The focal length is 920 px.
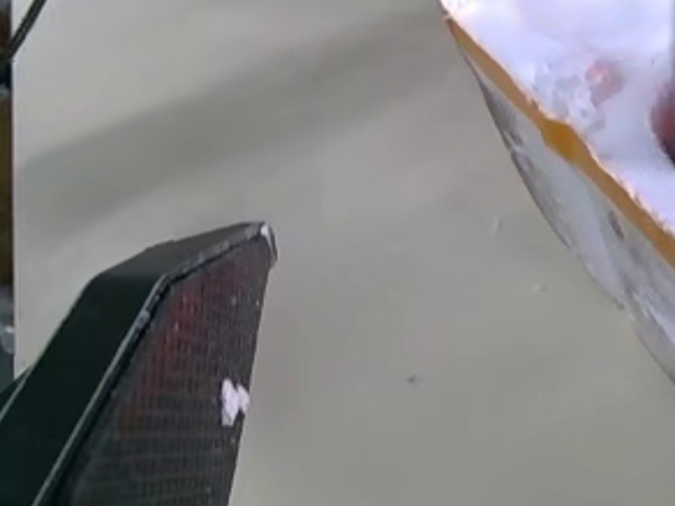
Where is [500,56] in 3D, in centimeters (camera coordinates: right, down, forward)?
(4.7, -5.7, 25.7)

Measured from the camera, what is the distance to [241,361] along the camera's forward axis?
94 mm

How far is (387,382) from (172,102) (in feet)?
0.87

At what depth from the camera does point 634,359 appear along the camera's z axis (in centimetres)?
27.4

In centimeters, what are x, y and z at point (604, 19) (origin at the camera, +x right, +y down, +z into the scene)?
(7.8, -6.8, 25.6)

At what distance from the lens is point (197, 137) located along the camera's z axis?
47.7 centimetres

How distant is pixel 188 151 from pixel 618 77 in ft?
0.93

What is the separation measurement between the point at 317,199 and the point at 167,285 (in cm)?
31.8

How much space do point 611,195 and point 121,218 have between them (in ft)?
0.96

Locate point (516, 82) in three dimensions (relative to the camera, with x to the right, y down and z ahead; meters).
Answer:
(0.049, -0.047, 0.246)

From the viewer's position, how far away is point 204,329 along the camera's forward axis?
8.4 cm

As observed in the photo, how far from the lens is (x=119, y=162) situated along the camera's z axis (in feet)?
1.62

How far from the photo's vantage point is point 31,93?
0.60 m

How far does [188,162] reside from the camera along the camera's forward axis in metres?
0.46

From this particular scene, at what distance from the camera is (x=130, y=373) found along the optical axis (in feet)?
0.23

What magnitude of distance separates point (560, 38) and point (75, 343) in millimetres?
212

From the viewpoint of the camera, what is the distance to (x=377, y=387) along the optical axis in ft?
1.02
